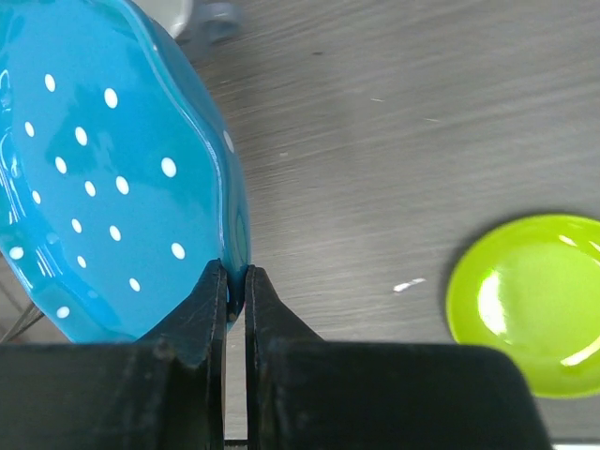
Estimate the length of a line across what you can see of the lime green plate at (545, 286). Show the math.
Actual size ≈ 15.2 cm
Edges: (543, 216), (543, 397)
Size in the image = 397 − 216 = 181 px
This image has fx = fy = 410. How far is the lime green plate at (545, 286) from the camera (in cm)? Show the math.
Depth = focal length × actual size / size in the image = 410 × 15.2 / 181 = 34.4 cm
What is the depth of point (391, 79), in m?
0.349
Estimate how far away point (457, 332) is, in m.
0.348
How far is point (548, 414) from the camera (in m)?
0.350
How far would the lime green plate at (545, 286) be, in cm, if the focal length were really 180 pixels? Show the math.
Depth = focal length × actual size / size in the image = 180 × 15.2 / 181 = 15.1 cm
